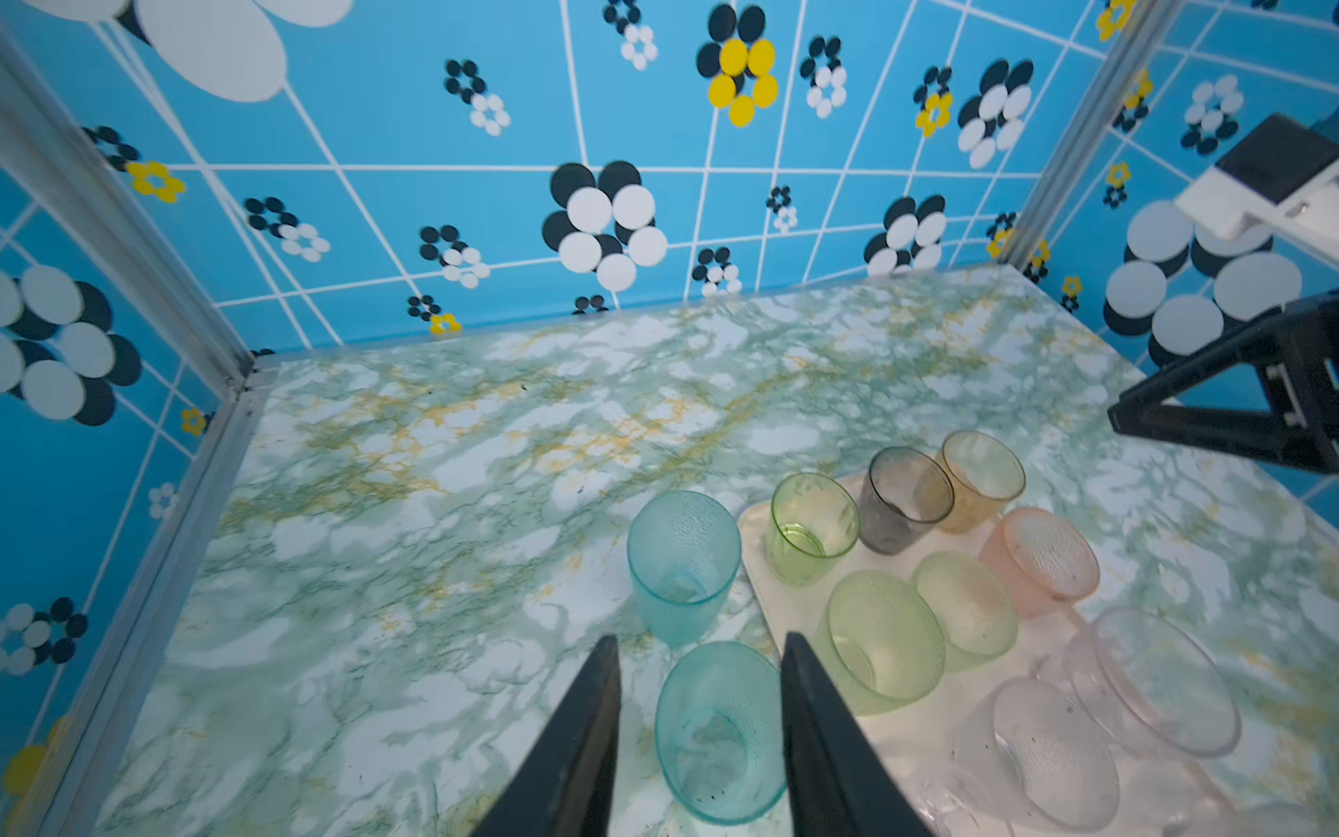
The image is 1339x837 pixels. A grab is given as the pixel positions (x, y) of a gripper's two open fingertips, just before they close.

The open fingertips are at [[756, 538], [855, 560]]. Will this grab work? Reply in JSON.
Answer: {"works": true}

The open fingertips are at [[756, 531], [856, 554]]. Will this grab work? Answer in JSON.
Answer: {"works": true}

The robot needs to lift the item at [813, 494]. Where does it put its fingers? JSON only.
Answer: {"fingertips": [[759, 504], [856, 560]]}

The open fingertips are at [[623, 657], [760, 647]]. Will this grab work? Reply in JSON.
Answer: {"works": false, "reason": "slips"}

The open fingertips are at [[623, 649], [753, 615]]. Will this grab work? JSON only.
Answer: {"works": false, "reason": "slips"}

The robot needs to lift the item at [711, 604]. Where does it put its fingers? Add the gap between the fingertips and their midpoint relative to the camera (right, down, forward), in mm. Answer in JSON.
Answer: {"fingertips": [[621, 557], [743, 571]], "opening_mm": 90, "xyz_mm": [-12, 121, 343]}

